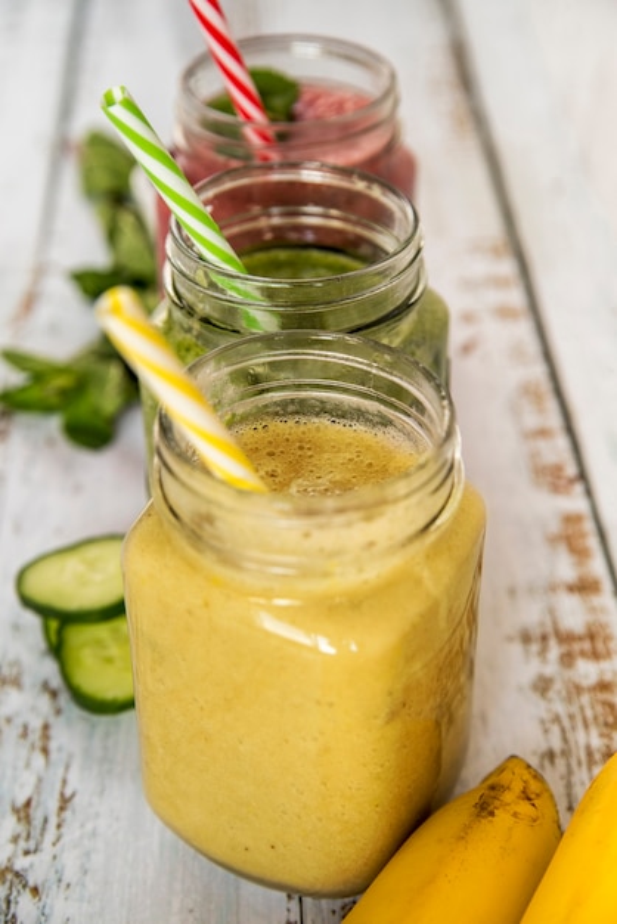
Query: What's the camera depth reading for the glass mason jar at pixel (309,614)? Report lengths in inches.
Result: 17.8 inches
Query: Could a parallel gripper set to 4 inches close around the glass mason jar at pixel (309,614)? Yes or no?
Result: yes
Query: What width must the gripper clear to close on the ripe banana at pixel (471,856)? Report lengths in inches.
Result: 1.3 inches
